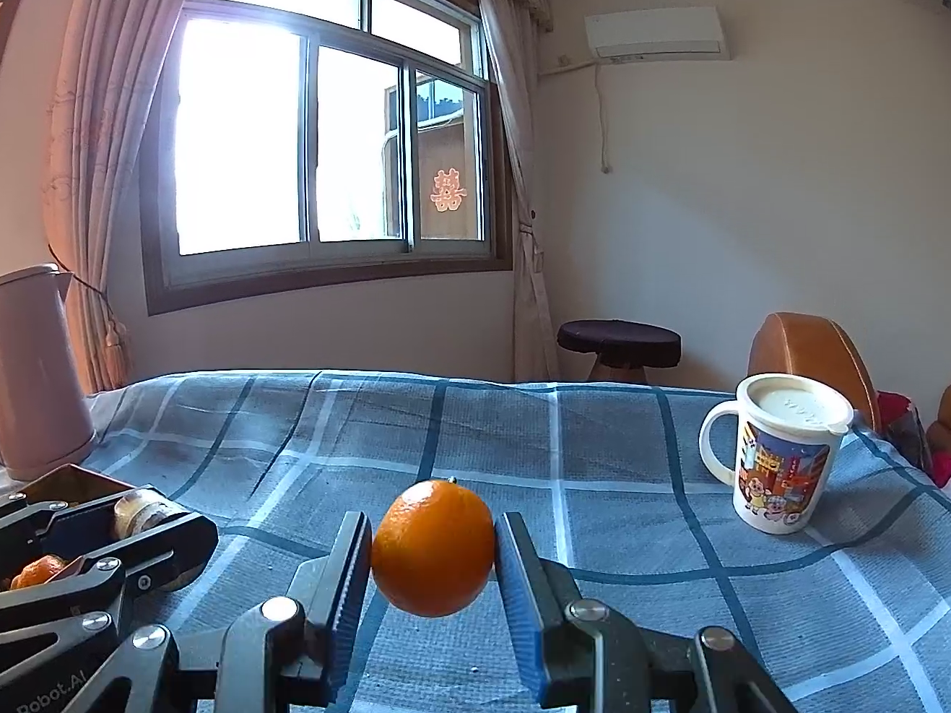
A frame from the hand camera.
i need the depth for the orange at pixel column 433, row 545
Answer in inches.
Roughly 4 inches.

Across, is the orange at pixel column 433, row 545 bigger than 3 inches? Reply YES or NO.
NO

